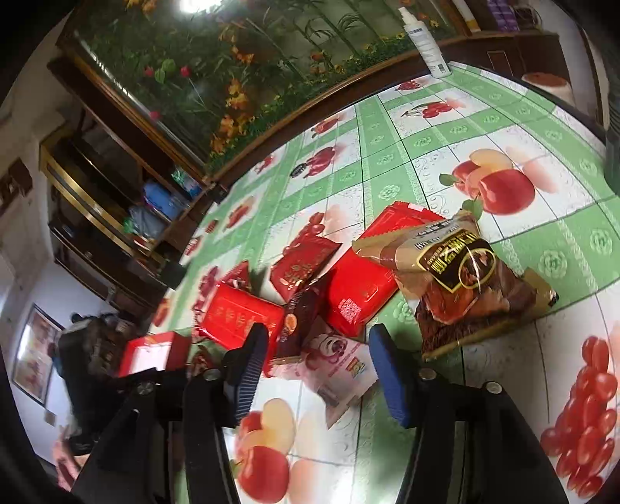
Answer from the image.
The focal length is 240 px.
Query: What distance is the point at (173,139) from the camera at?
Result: about 119.2 centimeters
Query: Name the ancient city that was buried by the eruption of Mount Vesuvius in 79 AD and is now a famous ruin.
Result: Pompeii
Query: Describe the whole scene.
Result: Several red, brown and pink packets lie in a pile on a table, with the dark fingers of a gripper in front of them. A white bottle stands at the far end of the table, and a large picture of flowers and greenery is behind it. The view is tilted, and a framed picture hangs on the wall at the left.
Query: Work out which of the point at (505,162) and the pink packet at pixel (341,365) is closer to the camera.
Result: the pink packet at pixel (341,365)
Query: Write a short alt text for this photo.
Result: A black robotic gripper reaches toward a pile of colourful snack packets on a table.
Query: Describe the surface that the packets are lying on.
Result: They are on a table covered with a green and white checked tablecloth printed with red fruit.
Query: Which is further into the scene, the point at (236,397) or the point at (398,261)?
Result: the point at (398,261)
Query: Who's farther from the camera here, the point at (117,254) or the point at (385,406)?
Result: the point at (117,254)
